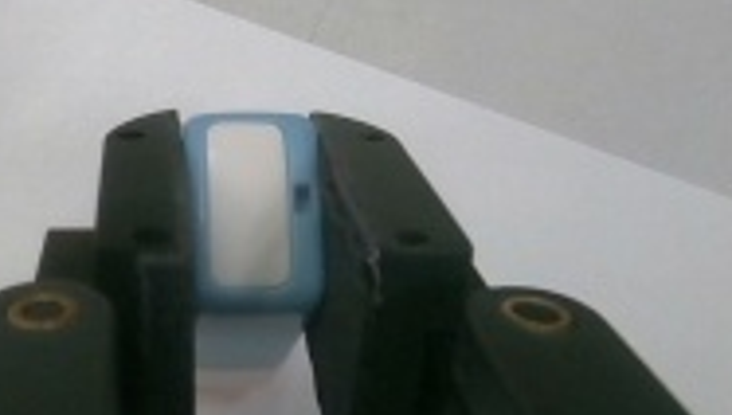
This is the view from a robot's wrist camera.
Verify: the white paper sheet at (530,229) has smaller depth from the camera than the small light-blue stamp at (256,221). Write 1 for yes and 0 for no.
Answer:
0
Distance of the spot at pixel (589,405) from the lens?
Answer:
The depth is 2.8 in.
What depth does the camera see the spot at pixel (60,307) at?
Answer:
About 3.0 in.
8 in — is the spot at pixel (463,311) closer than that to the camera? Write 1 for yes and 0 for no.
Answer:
1
